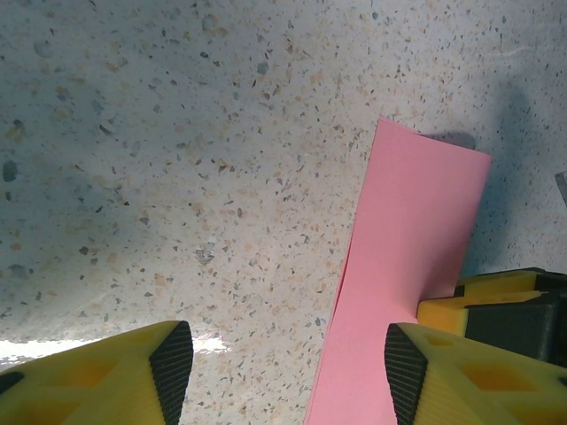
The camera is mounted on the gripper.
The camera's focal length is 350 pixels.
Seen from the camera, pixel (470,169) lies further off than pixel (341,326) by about 3.8 centimeters.
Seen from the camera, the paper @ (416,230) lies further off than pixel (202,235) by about 7.2 centimeters.
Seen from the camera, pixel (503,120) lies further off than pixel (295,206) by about 8.1 centimeters.
